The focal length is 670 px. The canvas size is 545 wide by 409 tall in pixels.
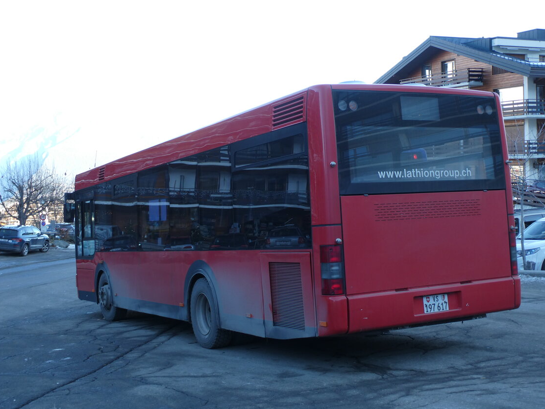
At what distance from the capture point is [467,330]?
902cm

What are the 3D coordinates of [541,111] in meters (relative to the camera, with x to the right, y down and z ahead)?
(16.83, -5.82, 41.89)

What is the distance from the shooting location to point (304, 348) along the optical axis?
8.41 meters

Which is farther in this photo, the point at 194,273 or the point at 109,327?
the point at 109,327

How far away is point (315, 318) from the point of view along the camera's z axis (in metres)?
6.62

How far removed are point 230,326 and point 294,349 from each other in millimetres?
876

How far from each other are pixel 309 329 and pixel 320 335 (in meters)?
0.21

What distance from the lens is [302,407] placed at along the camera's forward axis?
5.49 metres

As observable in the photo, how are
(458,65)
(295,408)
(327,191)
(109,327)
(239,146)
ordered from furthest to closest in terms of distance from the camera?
1. (458,65)
2. (109,327)
3. (239,146)
4. (327,191)
5. (295,408)

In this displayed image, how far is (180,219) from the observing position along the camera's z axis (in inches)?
372

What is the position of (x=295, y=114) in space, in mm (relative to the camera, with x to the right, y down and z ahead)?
(241, -937, 6939)

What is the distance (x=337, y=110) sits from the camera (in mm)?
6692

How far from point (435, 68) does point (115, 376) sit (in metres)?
41.6

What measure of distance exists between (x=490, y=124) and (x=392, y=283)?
2.24 meters

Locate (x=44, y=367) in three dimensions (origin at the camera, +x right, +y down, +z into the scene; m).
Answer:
(-2.69, 1.93, 7.95)

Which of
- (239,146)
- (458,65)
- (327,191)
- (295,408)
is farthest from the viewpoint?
(458,65)

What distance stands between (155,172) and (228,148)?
258cm

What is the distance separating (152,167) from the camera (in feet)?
34.7

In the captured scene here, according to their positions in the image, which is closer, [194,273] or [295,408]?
[295,408]

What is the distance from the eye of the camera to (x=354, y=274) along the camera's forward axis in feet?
21.7

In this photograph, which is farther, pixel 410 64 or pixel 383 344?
pixel 410 64

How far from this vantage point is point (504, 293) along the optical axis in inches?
292

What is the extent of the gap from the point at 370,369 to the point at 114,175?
7.05m
